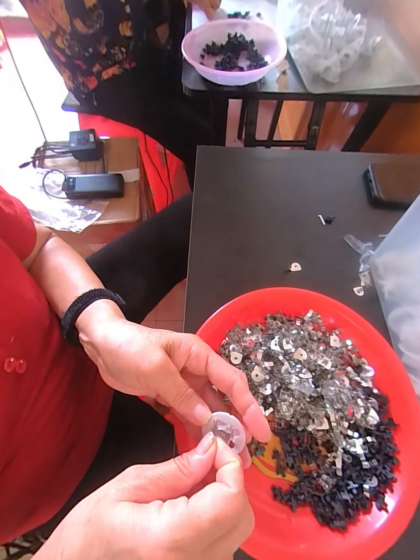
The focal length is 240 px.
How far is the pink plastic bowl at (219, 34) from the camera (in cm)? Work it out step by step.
Edge pixels: (181, 51), (286, 51)
Real size ≈ 20.0 cm
Apparent size = 286 - 181 = 105 px
Distance from the camera = focal length * real size / apparent size = 240 * 20.0 / 105 = 45.7 cm
